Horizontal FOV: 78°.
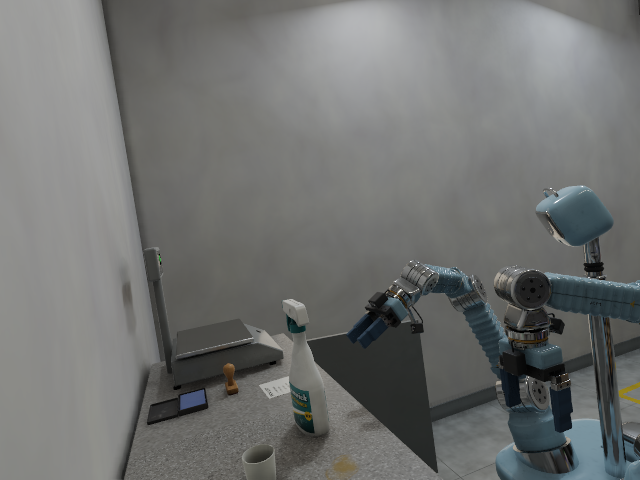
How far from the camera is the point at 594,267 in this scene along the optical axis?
1016mm

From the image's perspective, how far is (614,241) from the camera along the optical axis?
292.2 cm

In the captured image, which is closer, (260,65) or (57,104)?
(57,104)

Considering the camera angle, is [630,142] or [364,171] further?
[630,142]

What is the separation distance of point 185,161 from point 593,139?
2.81m

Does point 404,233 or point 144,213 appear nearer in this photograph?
point 144,213

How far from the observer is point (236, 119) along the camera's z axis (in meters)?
2.01

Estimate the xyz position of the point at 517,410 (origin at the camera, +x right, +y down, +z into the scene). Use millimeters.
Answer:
(594, 513, 1187)

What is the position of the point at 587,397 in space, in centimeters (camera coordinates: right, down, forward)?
(163.9, 96.5, 241.8)

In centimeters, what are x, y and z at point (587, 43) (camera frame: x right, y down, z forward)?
(192.0, -141.0, 283.3)

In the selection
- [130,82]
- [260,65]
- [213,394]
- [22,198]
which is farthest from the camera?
[260,65]

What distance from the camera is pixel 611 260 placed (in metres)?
2.91

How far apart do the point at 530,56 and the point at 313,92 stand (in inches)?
62.92

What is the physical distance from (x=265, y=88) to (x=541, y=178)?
1.94 meters

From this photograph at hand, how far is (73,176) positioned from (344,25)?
189.2cm

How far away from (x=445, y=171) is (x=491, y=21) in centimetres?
105.1

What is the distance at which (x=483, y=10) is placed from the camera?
2528mm

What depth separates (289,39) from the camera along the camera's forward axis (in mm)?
2104

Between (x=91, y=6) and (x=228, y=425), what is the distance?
4.999 feet

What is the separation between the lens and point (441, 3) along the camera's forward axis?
2.42 m

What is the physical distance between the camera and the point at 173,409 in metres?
1.01

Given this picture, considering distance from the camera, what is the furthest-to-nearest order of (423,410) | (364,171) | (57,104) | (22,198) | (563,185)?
(563,185)
(364,171)
(423,410)
(57,104)
(22,198)

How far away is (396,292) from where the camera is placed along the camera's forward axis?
37.36 inches
